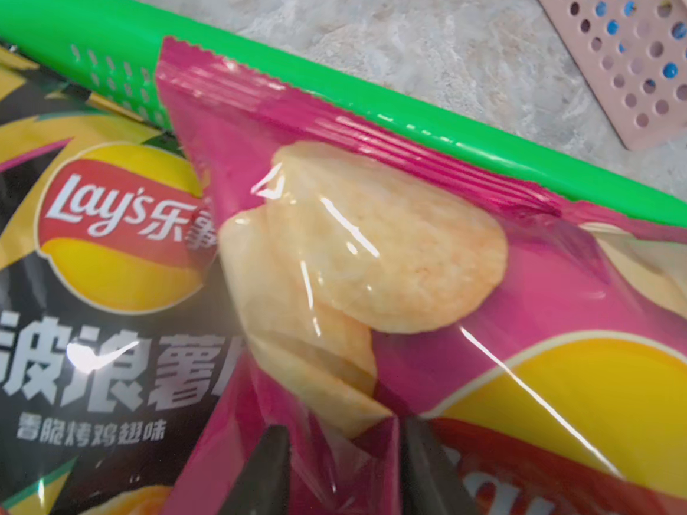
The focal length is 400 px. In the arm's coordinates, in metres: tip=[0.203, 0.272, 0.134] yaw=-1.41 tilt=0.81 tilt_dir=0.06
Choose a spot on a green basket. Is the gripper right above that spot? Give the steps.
Green basket: pixel (100, 29)
Going straight down, the gripper lands at: (348, 440)
Gap right in the image ~ -0.092 m
Gap up in the image ~ 0.126 m
Image right, in the arm's axes = (cos(yaw), sin(yaw)) = (cos(-1.41), sin(-1.41)) = (0.160, -0.987)
Image up, in the arm's axes = (-sin(yaw), cos(yaw)) = (0.987, 0.160)
Move = gap right * image right + gap up * image up = -0.092 * (0.160, -0.987) + 0.126 * (0.987, 0.160) = (0.110, 0.111) m
Goal = tip + move = (0.203, 0.272) + (0.110, 0.111) = (0.313, 0.383) m
Distance to move = sqrt(0.110**2 + 0.111**2) = 0.156 m
Lined up (within 0.02 m)? 0.156 >= 0.02, so no
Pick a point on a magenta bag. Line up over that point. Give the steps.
Magenta bag: pixel (592, 344)
Going straight down, the gripper lands at: (348, 440)
Gap right in the image ~ 0.050 m
Gap up in the image ~ 0.020 m
Image right, in the arm's axes = (cos(yaw), sin(yaw)) = (cos(-1.41), sin(-1.41)) = (0.160, -0.987)
Image up, in the arm's axes = (-sin(yaw), cos(yaw)) = (0.987, 0.160)
Move = gap right * image right + gap up * image up = 0.050 * (0.160, -0.987) + 0.020 * (0.987, 0.160) = (0.028, -0.046) m
Goal = tip + move = (0.203, 0.272) + (0.028, -0.046) = (0.231, 0.226) m
Distance to move = sqrt(0.028**2 + (-0.046)**2) = 0.054 m
Lined up to begin with (within 0.02 m)? 0.054 >= 0.02, so no
